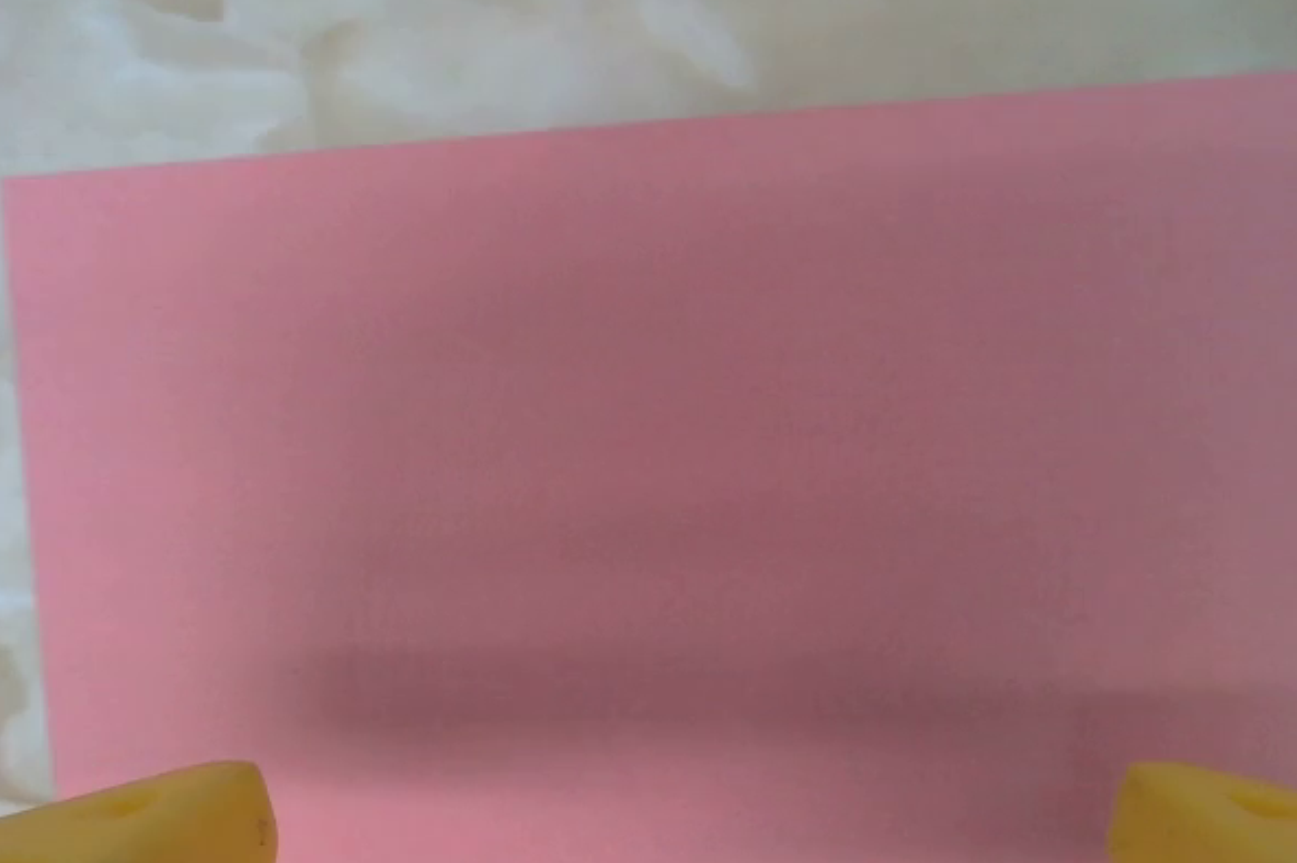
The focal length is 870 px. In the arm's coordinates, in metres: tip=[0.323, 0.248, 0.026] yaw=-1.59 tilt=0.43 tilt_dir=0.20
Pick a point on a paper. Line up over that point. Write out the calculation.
Paper: pixel (695, 539)
Going straight down, the gripper lands at: (707, 746)
Error right in the image ≈ -0.002 m
Error up in the image ≈ 0.027 m
Image right, in the arm's axes = (cos(yaw), sin(yaw)) = (cos(-1.59), sin(-1.59)) = (-0.019, -1.000)
Image up, in the arm's axes = (-sin(yaw), cos(yaw)) = (1.000, -0.019)
Move = error right * image right + error up * image up = -0.002 * (-0.019, -1.000) + 0.027 * (1.000, -0.019) = (0.027, 0.001) m
Target = tip + move = (0.323, 0.248) + (0.027, 0.001) = (0.350, 0.249) m
Distance to move = sqrt(0.027^2 + 0.001^2) = 0.027 m
Lined up already (within 0.02 m)? 0.027 >= 0.02, so no
